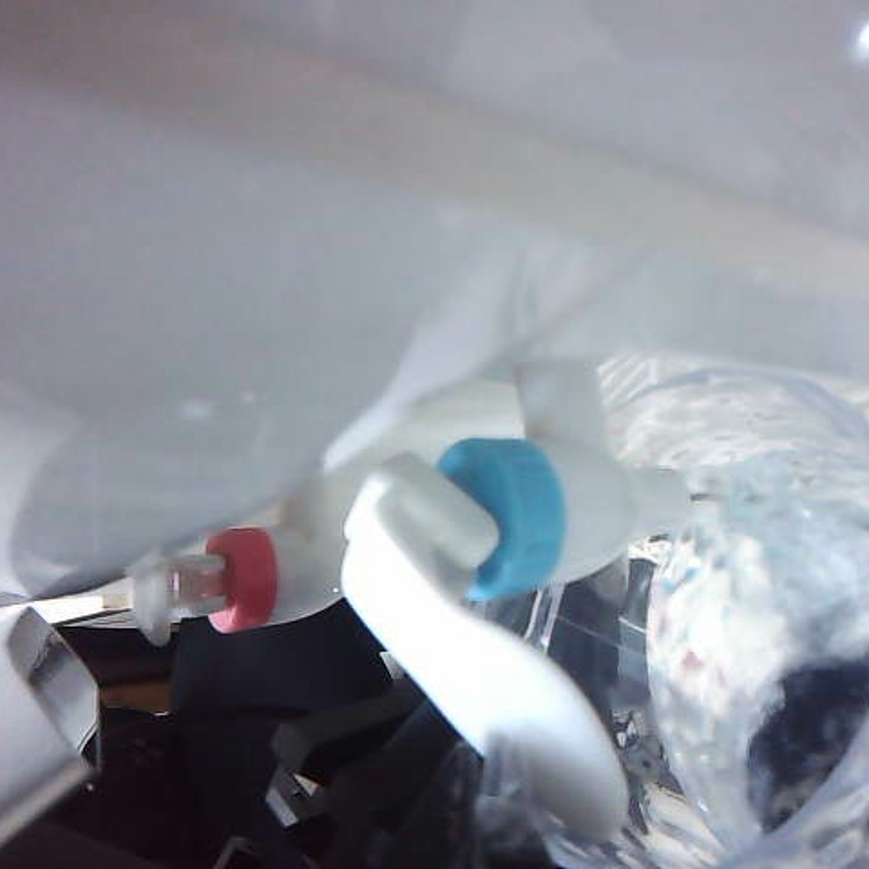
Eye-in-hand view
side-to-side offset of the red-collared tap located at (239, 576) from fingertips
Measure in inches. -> left 2.7
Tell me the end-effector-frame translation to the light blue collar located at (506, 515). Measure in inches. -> right 0.1, up 0.3, forward 1.3
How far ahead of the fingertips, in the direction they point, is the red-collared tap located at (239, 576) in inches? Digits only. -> 3.5
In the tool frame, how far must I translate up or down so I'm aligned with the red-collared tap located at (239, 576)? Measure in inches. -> down 2.1
